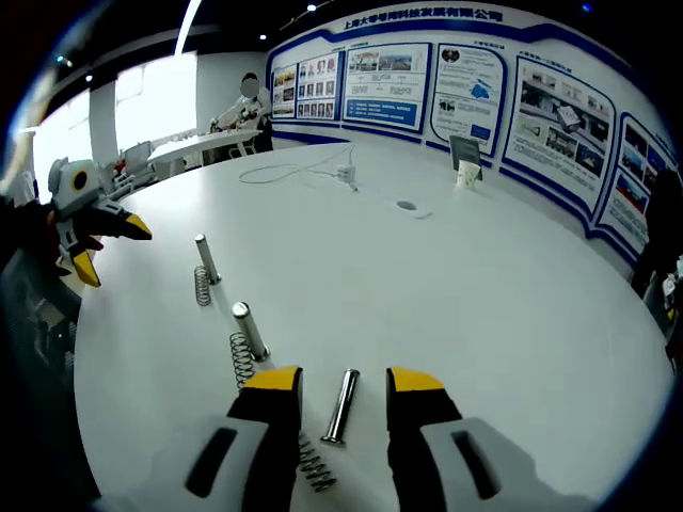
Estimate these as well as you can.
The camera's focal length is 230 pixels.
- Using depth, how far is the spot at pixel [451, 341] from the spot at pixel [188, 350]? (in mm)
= 238
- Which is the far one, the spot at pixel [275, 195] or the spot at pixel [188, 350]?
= spot at pixel [275, 195]
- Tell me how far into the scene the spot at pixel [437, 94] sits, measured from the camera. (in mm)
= 1514
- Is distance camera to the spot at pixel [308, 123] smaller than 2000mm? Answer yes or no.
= No
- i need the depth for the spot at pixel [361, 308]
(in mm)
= 211
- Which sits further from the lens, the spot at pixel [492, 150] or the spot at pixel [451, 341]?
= spot at pixel [492, 150]
